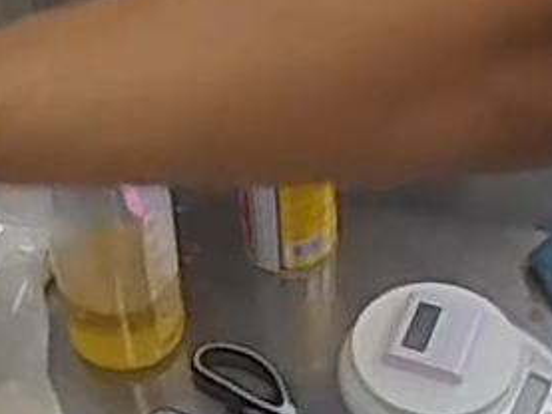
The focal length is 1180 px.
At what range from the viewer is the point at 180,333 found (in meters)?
0.82

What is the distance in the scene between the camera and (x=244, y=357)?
0.81 meters

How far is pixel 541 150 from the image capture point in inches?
14.74

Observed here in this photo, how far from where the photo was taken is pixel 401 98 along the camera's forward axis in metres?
0.36

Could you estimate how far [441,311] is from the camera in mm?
795

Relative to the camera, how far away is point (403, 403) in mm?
765

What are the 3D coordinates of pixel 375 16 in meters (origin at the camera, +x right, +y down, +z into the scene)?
(0.028, -0.055, 0.344)

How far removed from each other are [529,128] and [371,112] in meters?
0.05

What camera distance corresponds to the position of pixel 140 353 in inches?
32.10

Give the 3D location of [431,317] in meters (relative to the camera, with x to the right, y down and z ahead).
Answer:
(0.102, 0.073, 0.788)

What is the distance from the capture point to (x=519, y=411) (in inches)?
30.13

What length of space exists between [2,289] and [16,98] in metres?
0.42

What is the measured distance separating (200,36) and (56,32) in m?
0.04

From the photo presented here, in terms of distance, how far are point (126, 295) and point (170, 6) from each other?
44.9cm

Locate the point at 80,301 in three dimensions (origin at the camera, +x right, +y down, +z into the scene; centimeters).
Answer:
(-13.0, 6.3, 78.1)

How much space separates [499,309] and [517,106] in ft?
1.57

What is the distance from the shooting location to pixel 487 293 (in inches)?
32.46
